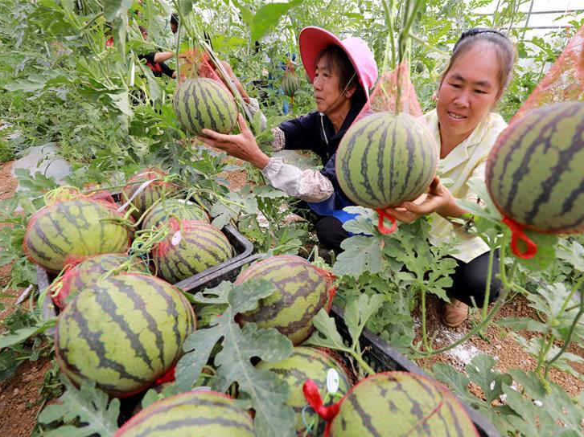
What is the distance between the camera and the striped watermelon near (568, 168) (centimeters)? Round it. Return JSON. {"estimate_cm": 47}
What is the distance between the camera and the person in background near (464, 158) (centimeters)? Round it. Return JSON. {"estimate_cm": 117}
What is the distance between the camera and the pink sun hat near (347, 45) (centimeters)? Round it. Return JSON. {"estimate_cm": 126}
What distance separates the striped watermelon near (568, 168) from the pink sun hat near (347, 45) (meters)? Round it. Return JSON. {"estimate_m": 0.98}
